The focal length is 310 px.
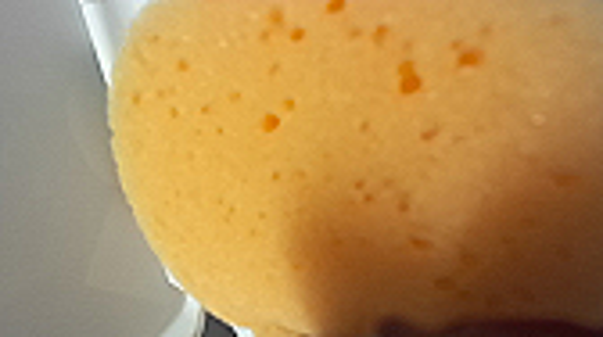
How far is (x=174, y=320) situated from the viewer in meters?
0.208
